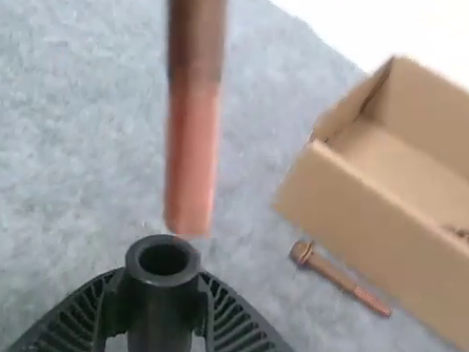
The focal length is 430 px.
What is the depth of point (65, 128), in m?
0.326
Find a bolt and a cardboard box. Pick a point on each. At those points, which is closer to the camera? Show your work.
Bolt: at (303, 256), depth ≈ 28.9 cm
Cardboard box: at (386, 172), depth ≈ 38.2 cm
Comparison: 28.9 < 38.2
Closer to the camera: bolt
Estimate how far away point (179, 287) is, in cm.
11.0
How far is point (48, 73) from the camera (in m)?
0.360
